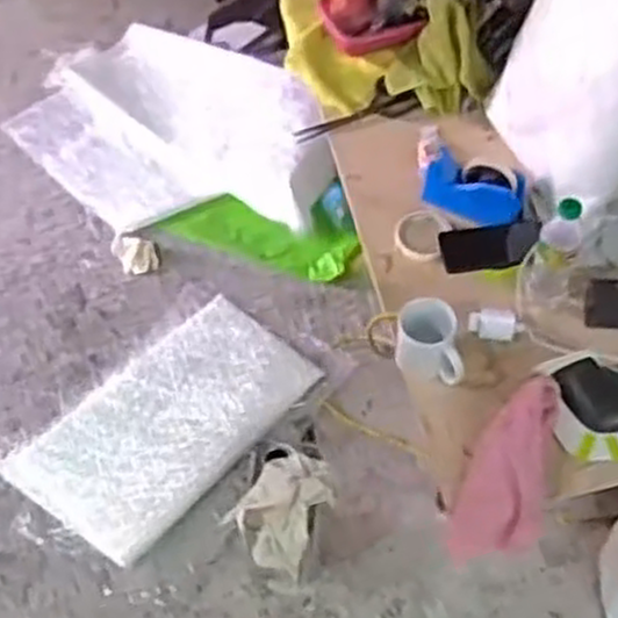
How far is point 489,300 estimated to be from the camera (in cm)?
141.1

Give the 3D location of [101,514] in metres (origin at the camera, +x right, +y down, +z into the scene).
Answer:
(-0.356, 0.356, 1.587)

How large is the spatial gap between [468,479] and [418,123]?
652 mm

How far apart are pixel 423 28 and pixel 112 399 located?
0.872 metres

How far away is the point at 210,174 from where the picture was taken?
2.004 metres

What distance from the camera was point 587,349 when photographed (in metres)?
1.284

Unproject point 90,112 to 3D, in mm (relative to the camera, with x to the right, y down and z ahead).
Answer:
(-494, -443, 2164)

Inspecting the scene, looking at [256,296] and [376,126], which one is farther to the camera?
[256,296]

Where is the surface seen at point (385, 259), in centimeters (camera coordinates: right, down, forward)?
(12.1, -7.5, 144.3)

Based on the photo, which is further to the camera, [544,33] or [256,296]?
[256,296]

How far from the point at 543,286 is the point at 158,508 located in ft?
2.476

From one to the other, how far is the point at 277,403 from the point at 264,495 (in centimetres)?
34.0

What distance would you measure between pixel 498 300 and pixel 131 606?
2.557 ft

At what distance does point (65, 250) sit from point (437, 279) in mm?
881

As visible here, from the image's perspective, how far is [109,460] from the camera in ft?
5.429

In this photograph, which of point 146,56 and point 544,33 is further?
point 146,56

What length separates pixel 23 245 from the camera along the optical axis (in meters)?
1.952

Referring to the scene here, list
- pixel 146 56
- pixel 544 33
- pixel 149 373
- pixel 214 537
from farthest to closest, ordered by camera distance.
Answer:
pixel 146 56 > pixel 149 373 > pixel 214 537 > pixel 544 33

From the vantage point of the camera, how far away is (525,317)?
1.375 metres

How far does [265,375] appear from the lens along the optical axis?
5.626ft

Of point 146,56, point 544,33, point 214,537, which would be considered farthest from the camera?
point 146,56

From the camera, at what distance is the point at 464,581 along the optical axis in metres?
1.527

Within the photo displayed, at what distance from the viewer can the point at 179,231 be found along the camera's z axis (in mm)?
1957
